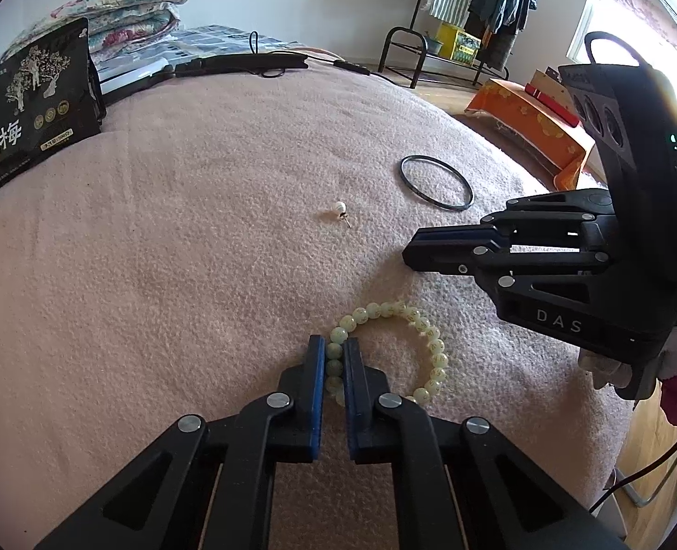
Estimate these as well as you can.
Seen from the camera, point (x=127, y=239) lies at a depth of 0.14 metres.
Along the camera's viewing axis, point (x=264, y=303) is 0.13 metres out.
Between point (x=462, y=221) and point (x=314, y=293), the one that lies farther from the camera is point (x=462, y=221).
The straight-line distance between point (x=179, y=150) and point (x=264, y=303) is 0.16 metres.
